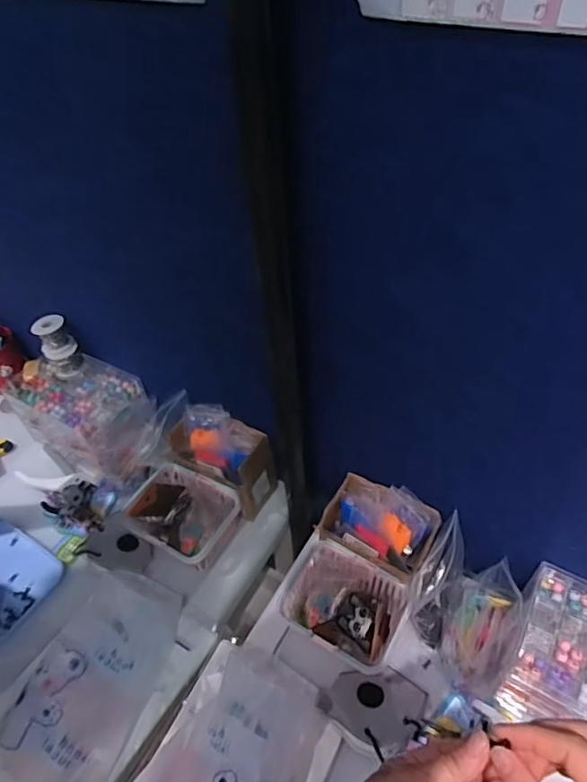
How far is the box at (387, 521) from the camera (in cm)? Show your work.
Edges: (334, 495), (428, 550)
True size: about 14.9 cm
Apparent size = sqrt((428 - 334)^2 + (550 - 495)^2) = 109 px
Focal length: about 530 px
Distance = focal length * true size / apparent size = 530 * 14.9 / 109 = 72.4 cm
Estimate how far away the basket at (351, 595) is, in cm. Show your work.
Edges: (297, 573), (395, 631)
True size: about 15.7 cm
Apparent size = sqrt((395 - 297)^2 + (631 - 573)^2) = 114 px
Distance = focal length * true size / apparent size = 530 * 15.7 / 114 = 73.0 cm
